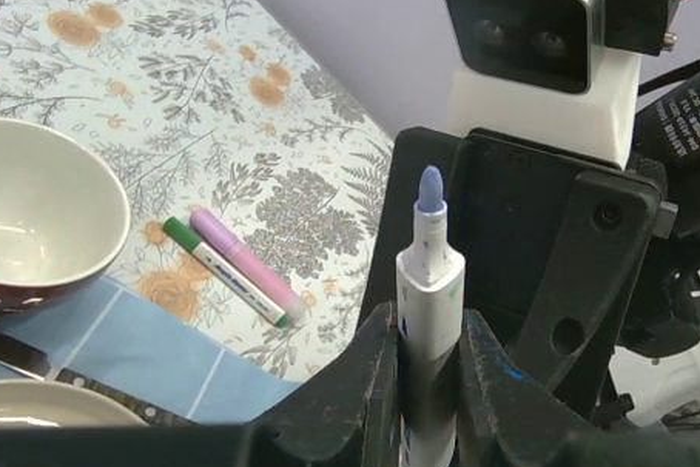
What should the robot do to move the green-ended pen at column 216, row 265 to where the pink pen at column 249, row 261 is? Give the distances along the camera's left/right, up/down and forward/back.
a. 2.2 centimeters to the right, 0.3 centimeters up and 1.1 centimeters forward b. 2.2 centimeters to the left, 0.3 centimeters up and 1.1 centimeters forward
a
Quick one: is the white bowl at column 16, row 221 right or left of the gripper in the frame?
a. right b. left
b
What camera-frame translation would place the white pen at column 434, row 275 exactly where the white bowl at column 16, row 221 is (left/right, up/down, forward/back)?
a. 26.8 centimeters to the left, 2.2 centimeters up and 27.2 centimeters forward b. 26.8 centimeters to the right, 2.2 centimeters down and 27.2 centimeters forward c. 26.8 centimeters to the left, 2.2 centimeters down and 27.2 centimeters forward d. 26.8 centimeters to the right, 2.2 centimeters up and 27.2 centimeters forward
a
